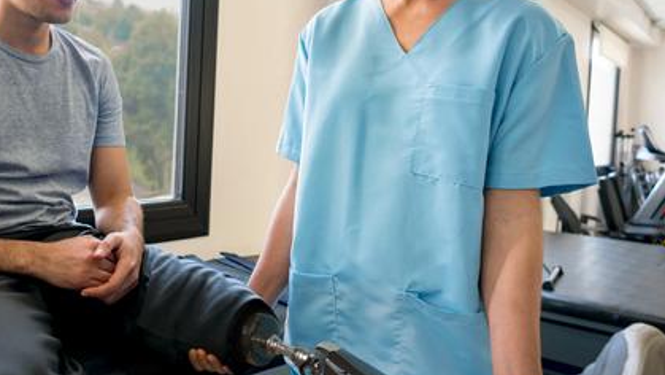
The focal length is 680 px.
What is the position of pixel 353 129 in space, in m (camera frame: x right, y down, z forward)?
(0.03, -0.09, 1.07)

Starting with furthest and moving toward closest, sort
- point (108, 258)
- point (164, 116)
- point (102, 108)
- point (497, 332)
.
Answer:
point (164, 116)
point (102, 108)
point (108, 258)
point (497, 332)

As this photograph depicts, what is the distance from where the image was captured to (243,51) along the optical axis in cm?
236

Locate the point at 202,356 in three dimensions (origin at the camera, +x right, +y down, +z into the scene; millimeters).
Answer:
(-206, 266, 1047)

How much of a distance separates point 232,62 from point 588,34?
4863 millimetres

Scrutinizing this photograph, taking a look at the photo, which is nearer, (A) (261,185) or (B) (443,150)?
(B) (443,150)

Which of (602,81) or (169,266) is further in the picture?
(602,81)

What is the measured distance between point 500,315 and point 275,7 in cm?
178

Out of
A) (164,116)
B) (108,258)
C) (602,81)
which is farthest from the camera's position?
(602,81)

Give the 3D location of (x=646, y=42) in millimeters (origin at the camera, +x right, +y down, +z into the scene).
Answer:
(3494, -1642, 8234)

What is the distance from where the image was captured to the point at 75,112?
132 cm

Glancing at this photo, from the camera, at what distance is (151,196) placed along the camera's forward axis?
218 cm

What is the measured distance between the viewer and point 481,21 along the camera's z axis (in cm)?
103

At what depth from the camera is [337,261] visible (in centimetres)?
107

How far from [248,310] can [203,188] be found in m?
1.25

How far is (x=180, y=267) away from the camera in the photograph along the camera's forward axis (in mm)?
1128

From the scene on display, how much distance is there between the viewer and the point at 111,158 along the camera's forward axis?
146 cm

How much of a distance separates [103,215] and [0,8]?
47 centimetres

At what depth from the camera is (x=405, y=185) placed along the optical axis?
103cm

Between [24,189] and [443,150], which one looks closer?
[443,150]

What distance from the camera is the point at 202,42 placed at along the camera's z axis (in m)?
2.18

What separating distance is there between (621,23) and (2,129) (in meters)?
6.74

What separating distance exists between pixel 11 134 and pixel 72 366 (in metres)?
0.49
